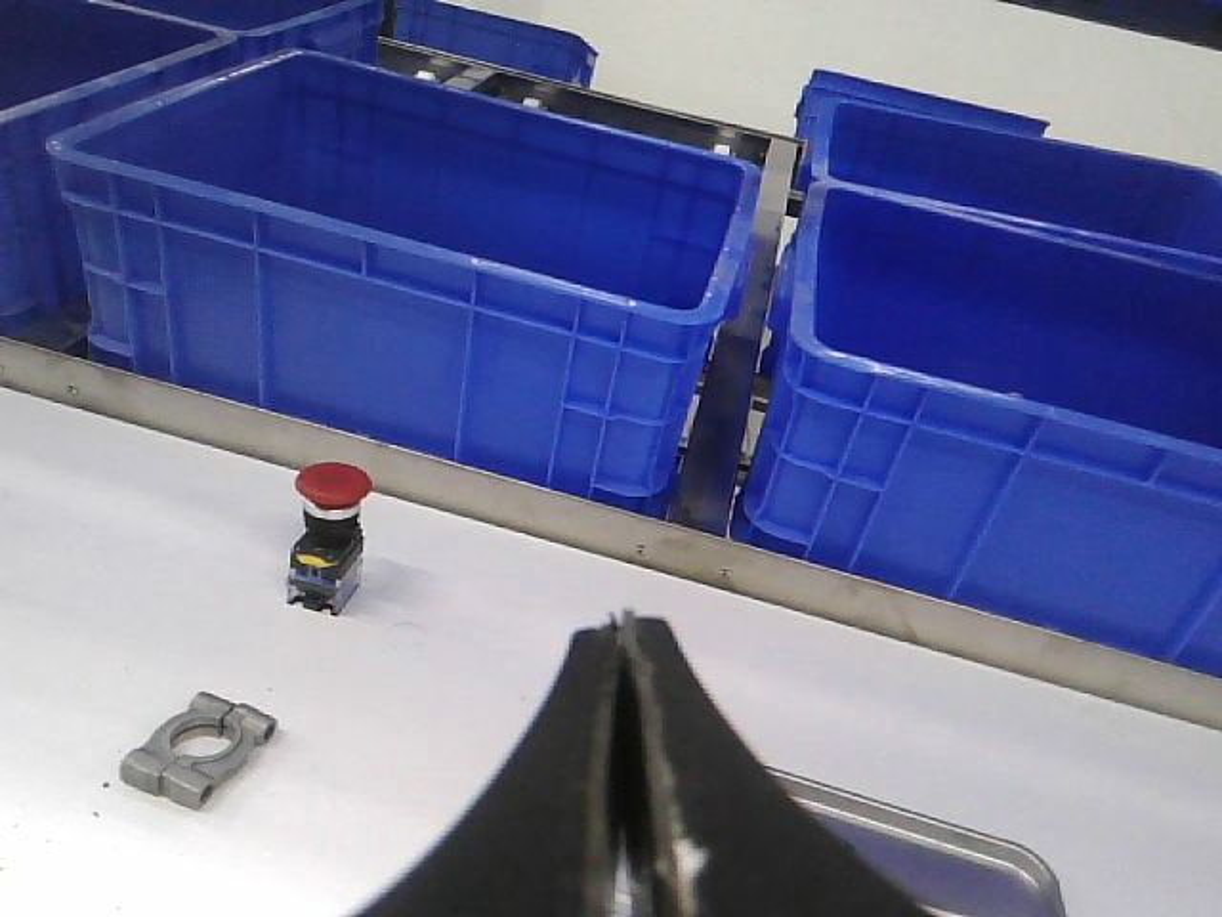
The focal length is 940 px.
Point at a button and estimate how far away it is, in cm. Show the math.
Pixel: (327, 537)
Edge pixels: (316, 610), (336, 462)
Apparent size = √((336 − 316)² + (610 − 462)²) = 149 px
Physical size ≈ 8.3 cm
Depth = focal length × physical size ÷ apparent size = 940 × 8.3 ÷ 149 = 52.4 cm
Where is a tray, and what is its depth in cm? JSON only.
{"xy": [936, 849], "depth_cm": 45.5}
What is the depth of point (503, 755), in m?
0.456
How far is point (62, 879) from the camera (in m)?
0.356
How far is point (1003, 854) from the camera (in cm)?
45.4
